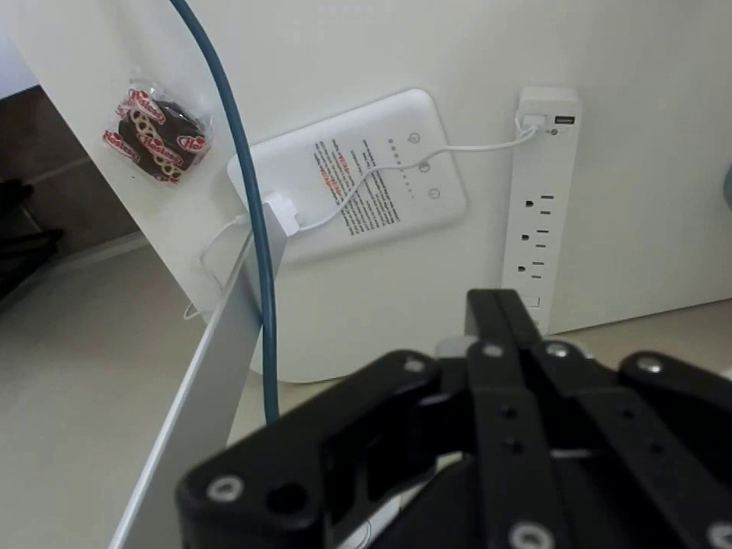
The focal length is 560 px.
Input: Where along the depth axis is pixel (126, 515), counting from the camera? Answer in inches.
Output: That's 7.7 inches.
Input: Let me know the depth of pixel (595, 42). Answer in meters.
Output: Somewhere near 0.374 meters.
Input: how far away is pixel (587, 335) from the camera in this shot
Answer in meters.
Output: Depth: 0.501 meters.
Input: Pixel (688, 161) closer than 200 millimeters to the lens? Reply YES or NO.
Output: NO
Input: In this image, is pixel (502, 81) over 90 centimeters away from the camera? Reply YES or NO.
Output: NO
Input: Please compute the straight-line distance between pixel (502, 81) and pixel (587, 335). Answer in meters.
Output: ~0.242 meters
